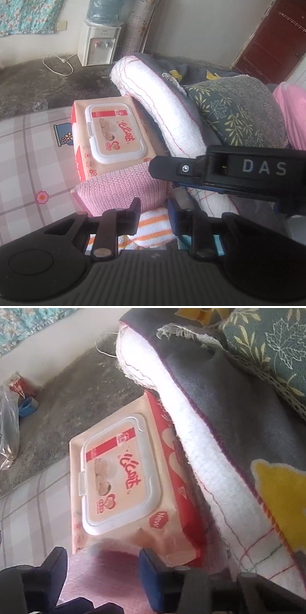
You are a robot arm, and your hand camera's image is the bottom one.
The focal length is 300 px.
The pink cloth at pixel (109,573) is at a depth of 0.128 metres.
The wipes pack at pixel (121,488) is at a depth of 0.229 metres.
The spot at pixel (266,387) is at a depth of 0.177 metres.
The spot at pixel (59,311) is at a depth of 1.336 metres.
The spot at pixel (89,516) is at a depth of 0.227 metres.
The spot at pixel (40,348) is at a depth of 1.607 metres.
